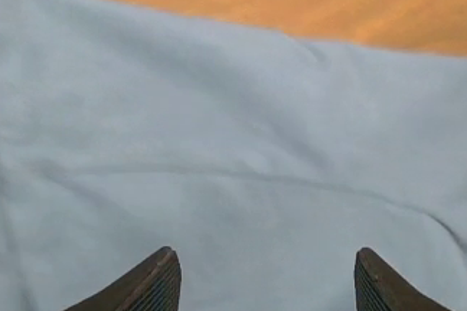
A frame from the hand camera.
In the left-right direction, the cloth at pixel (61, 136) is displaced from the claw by 9.3 cm left.
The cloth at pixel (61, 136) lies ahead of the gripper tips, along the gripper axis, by 9.6 cm.
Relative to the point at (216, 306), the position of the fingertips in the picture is higher.
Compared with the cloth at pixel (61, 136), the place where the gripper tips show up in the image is lower.
